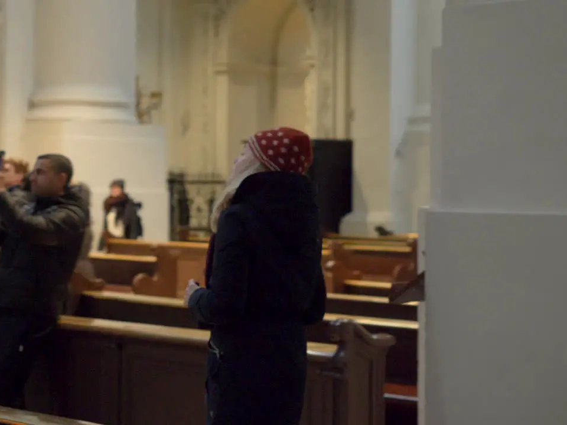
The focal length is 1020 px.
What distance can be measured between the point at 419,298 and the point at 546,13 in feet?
2.90

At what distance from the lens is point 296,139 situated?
300 centimetres

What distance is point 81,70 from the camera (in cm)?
1196

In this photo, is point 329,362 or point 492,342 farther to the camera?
point 329,362

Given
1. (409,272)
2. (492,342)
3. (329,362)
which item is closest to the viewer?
(492,342)

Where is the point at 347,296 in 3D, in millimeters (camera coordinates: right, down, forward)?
(387, 509, 6178)

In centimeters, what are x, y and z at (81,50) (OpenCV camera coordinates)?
(-236, -190, 1197)

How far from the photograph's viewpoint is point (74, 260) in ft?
15.4

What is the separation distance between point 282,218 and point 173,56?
16141 mm

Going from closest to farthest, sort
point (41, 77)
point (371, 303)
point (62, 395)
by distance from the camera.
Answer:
point (62, 395) → point (371, 303) → point (41, 77)

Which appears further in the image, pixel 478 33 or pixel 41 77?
pixel 41 77

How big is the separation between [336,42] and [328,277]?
33.1ft

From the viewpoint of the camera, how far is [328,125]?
16637mm

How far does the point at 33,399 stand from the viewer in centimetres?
506

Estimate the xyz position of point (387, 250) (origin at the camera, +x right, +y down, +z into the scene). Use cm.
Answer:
(97, 36, 955)

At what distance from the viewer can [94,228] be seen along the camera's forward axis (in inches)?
466

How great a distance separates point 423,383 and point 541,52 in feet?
3.40

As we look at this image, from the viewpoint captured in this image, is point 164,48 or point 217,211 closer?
point 217,211

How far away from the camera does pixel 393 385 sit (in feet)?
17.6

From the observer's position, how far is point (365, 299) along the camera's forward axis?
6123 mm

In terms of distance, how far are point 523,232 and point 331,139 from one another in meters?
13.1

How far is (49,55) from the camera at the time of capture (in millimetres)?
12085

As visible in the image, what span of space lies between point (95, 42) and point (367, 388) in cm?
865
